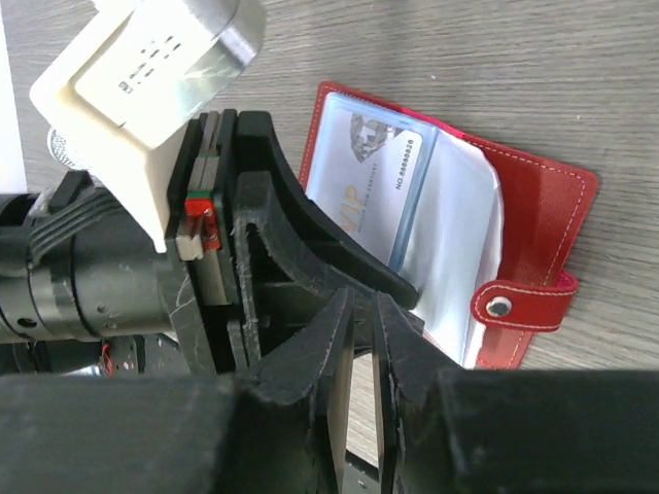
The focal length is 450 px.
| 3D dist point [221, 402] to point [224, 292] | 12.3 centimeters |
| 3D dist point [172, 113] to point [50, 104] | 2.5 centimeters |
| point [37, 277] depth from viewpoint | 15.2 centimeters |
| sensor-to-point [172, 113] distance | 11.1 centimeters |
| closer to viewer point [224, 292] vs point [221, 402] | point [221, 402] |
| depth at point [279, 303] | 17.2 centimeters |
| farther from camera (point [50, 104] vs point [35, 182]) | point [35, 182] |
